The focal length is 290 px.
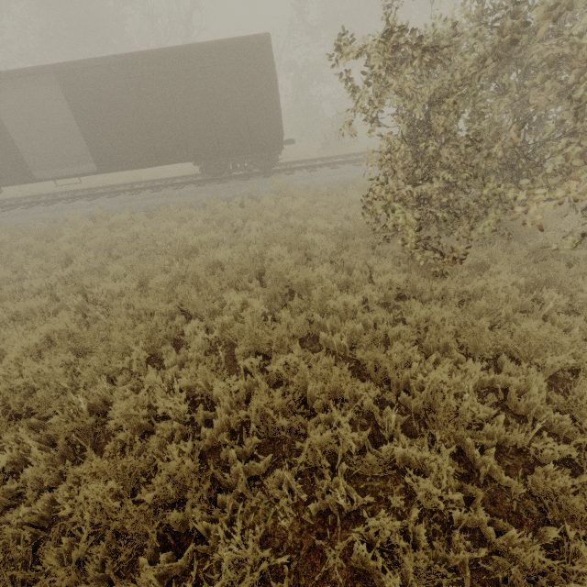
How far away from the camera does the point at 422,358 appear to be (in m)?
4.34

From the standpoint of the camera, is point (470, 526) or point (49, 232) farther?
point (49, 232)

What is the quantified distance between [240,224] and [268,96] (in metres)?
5.44

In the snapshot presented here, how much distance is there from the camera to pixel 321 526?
2953 mm

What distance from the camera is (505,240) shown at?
6.82 meters

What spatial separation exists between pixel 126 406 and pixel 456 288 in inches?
217

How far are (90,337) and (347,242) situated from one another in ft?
20.6

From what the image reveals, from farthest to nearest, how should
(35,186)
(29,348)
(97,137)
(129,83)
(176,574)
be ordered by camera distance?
1. (35,186)
2. (97,137)
3. (129,83)
4. (29,348)
5. (176,574)

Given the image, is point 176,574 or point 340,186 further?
point 340,186

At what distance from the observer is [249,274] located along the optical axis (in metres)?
7.03

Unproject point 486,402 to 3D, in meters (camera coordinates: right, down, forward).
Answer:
(2.54, 1.43, 3.86)

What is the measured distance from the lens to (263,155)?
41.9ft

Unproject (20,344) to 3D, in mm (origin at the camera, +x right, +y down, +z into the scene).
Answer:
(-4623, 862, 4973)

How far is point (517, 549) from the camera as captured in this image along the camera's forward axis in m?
2.53

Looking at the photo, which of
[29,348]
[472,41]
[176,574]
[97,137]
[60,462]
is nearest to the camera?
[176,574]

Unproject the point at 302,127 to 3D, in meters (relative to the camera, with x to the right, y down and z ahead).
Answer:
(0.70, -13.38, 23.59)

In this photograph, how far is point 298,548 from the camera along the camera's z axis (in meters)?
2.83

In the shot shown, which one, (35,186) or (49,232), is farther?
(35,186)

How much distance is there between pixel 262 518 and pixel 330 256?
545 centimetres

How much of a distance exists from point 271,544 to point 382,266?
16.6 ft

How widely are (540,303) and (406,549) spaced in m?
4.92

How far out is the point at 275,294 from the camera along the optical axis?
627 cm

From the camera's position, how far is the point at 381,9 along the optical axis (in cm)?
2216
